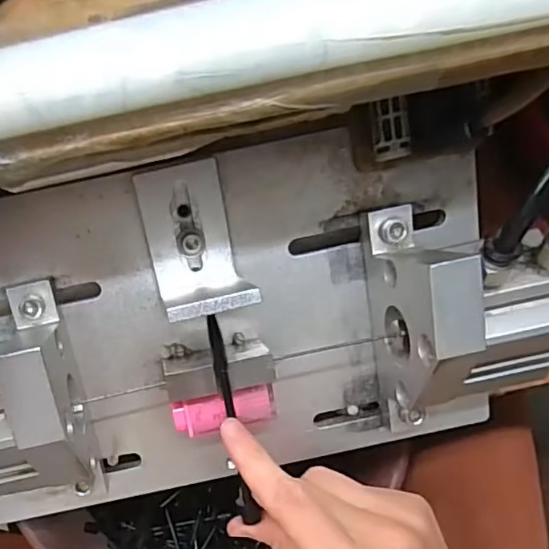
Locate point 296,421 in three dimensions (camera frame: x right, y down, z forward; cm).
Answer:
(1.0, 7.7, 29.9)

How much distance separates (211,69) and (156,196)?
0.09 meters

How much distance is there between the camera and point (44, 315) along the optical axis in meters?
0.25

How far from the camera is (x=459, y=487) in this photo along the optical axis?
46.3 centimetres

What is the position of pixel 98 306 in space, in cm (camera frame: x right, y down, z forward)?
(-8.5, 1.6, 27.2)

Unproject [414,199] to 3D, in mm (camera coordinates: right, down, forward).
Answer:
(63, -32, 300)

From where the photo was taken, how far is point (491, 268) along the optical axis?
0.24 metres

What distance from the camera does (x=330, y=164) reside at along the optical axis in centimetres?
29.0

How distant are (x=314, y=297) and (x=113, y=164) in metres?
0.13

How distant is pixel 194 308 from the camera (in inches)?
8.68

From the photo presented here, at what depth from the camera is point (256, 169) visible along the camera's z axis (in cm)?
28.0

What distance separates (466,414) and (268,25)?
222mm

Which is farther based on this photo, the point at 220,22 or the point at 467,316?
the point at 467,316

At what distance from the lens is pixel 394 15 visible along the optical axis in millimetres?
195

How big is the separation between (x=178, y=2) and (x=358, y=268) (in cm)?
15.0

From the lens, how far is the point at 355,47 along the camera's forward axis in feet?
0.64

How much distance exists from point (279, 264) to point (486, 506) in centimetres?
29.3

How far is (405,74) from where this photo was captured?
209 millimetres

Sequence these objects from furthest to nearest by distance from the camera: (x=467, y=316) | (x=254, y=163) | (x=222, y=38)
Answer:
(x=254, y=163) → (x=467, y=316) → (x=222, y=38)

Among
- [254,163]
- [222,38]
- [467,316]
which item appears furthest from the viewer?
[254,163]

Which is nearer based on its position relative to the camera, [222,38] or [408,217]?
[222,38]

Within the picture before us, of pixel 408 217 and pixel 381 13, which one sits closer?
pixel 381 13
